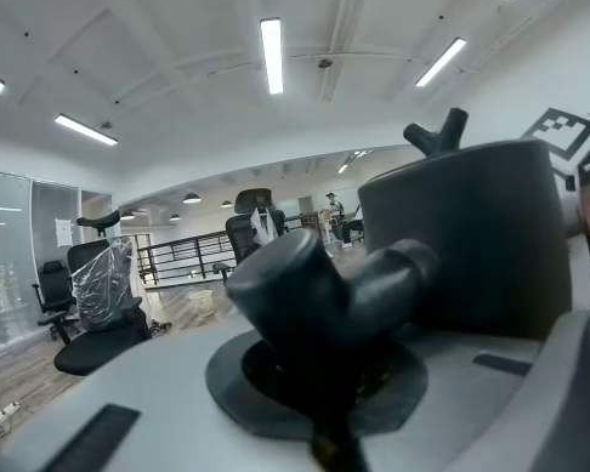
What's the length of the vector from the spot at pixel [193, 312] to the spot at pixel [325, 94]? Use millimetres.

Roughly 4556 millimetres

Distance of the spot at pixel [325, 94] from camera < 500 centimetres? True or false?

True

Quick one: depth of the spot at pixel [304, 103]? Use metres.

Roughly 3.340 metres

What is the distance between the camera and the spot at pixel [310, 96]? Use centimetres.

Roughly 323.2 centimetres

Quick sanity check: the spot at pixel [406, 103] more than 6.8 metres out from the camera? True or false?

False

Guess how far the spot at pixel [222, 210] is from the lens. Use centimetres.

Roughly 512.5 centimetres

